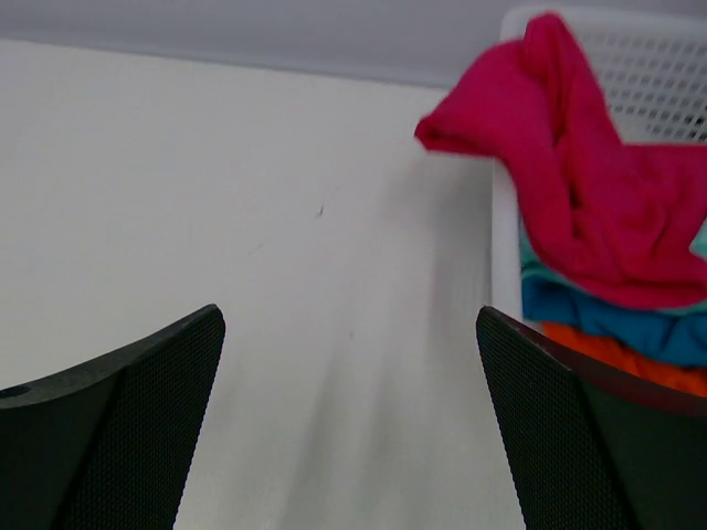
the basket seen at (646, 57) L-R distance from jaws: 9.9 inches to the right
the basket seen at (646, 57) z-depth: 14.4 inches
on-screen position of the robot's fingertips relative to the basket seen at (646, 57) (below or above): below
